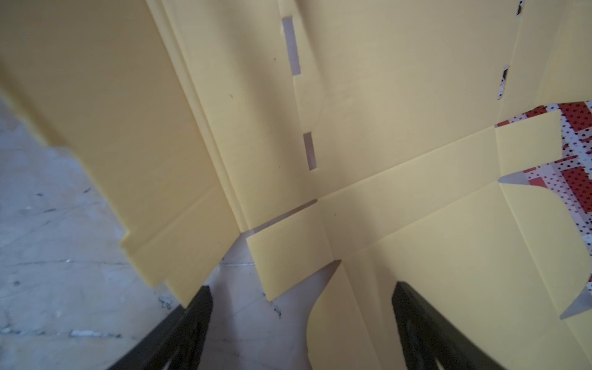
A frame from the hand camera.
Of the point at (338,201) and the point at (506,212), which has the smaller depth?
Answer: the point at (338,201)
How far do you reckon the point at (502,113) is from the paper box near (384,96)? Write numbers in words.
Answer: four inches
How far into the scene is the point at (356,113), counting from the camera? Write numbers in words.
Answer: four inches
